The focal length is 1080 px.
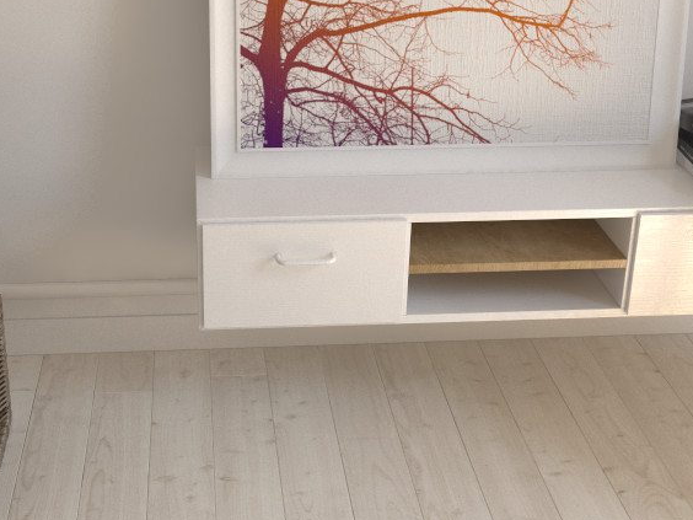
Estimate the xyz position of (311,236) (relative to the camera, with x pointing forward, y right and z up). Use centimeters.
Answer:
(181, -6, 4)

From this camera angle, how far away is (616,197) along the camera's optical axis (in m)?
1.92

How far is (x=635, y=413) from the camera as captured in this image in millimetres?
2134

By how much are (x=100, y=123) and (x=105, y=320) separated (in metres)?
0.42

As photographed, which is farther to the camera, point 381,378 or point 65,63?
point 381,378

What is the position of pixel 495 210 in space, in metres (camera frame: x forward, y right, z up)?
(1.85, 0.25, 0.08)

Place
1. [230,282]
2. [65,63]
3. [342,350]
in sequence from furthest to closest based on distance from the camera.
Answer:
[342,350] → [65,63] → [230,282]

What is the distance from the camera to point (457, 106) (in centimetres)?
195

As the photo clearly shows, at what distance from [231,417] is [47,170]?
58 cm

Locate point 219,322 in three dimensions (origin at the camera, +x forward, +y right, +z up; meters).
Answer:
(1.86, -0.22, -0.10)

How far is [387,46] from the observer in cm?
189

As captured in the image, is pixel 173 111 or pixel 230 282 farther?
pixel 173 111

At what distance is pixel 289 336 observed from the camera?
2271 mm

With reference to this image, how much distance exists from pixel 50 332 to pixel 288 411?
0.51 m

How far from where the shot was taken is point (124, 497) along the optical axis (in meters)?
1.85

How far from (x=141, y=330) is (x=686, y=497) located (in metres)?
1.05

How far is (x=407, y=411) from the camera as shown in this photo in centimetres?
210

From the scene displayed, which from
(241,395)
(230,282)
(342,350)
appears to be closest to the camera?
(230,282)

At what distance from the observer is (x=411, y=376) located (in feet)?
7.24

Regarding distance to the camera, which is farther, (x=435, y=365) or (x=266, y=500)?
(x=435, y=365)

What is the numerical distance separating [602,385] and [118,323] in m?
0.96

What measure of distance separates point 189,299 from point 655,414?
36.1 inches

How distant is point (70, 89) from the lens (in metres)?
1.98
